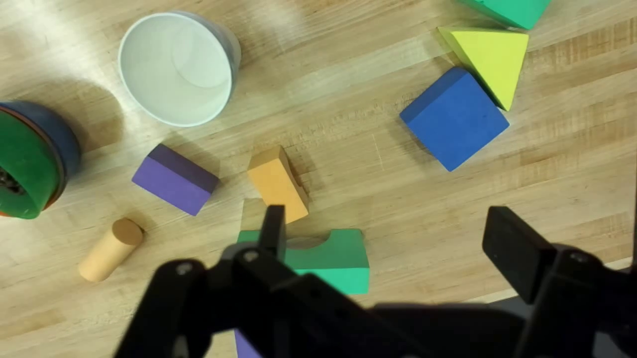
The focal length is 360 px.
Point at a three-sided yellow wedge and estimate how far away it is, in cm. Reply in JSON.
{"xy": [492, 59], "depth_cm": 33.3}
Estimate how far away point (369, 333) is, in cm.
7.5
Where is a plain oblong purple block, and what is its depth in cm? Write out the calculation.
Position in the image: (171, 184)
Edges: (143, 160), (208, 199)
Apparent size = sqrt((208 - 143)^2 + (199 - 160)^2) = 76 px
Real size: about 7.4 cm
Distance = focal length * real size / apparent size = 360 * 7.4 / 76 = 35.1 cm
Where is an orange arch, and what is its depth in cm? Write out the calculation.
Position in the image: (278, 184)
Edges: (260, 152), (295, 220)
Apparent size = sqrt((295 - 260)^2 + (220 - 152)^2) = 76 px
Real size: about 8.3 cm
Distance = focal length * real size / apparent size = 360 * 8.3 / 76 = 39.3 cm
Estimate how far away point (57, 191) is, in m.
0.362
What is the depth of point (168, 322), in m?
0.085
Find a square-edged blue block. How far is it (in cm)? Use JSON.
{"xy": [455, 122], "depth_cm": 36.0}
